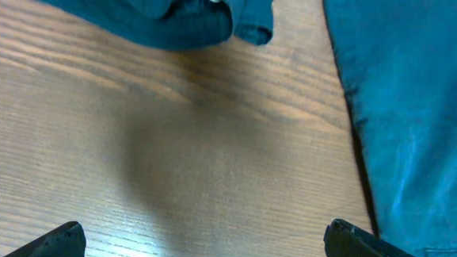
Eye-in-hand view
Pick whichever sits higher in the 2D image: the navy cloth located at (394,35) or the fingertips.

the navy cloth located at (394,35)

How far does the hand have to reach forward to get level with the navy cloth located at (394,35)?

223 millimeters

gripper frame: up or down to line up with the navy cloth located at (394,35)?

up

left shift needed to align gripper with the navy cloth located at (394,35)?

no

